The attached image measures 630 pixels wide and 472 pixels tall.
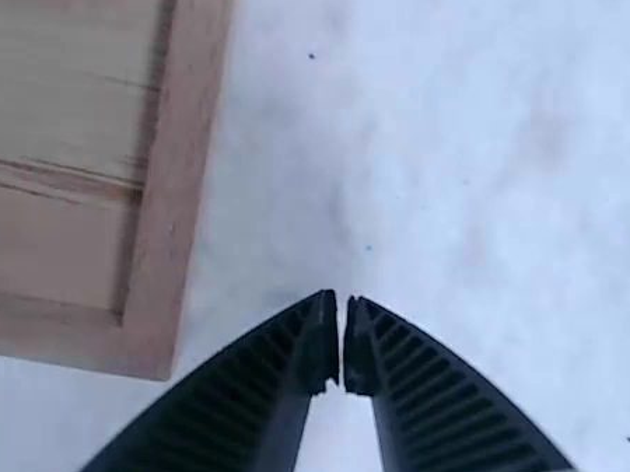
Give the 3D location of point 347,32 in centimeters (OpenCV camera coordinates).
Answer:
(0.6, -3.8, 11.8)

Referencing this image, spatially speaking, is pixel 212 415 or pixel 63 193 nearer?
pixel 212 415

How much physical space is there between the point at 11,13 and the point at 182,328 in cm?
6.6

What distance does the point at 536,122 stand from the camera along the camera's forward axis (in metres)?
0.121

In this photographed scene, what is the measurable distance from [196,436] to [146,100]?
62 mm

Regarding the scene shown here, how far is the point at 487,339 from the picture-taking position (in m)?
0.131

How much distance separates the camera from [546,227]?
0.126 metres

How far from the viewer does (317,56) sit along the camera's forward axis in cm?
11.9

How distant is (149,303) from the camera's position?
12.1cm

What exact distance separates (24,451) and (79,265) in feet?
0.137

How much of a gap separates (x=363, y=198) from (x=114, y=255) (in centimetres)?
4.9

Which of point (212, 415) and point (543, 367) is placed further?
point (543, 367)

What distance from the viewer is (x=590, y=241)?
0.416 ft

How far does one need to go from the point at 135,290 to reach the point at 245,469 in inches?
1.91

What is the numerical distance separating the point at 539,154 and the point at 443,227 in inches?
0.95

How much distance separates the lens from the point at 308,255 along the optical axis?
5.01 inches

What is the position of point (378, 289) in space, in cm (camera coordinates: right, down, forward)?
(1.3, 1.1, 12.9)

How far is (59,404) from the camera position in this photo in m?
0.133

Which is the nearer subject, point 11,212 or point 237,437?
point 237,437

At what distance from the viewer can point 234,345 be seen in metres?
0.109

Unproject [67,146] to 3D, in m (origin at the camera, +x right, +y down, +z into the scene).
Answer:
(-0.046, -0.017, 0.121)
